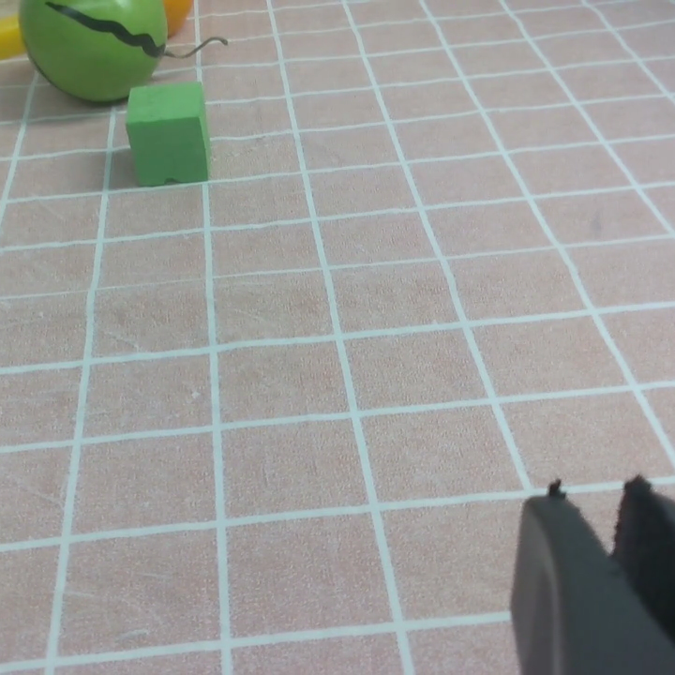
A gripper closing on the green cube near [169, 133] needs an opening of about 4 centimetres.
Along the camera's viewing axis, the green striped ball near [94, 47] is 44 centimetres out.
